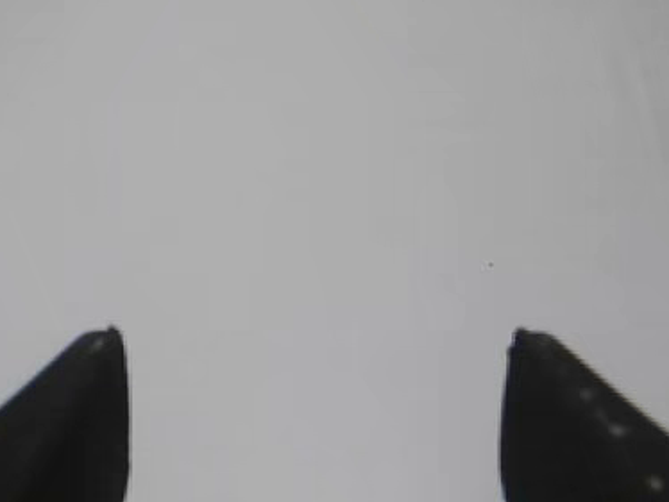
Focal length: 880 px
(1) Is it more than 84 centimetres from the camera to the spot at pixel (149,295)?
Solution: no
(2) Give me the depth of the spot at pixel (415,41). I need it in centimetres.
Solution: 53.2
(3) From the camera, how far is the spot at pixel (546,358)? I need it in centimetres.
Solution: 11.0
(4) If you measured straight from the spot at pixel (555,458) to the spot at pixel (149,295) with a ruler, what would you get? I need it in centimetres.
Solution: 34.8
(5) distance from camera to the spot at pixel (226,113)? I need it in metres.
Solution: 0.503
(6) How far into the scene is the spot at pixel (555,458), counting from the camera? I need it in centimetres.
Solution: 10.1
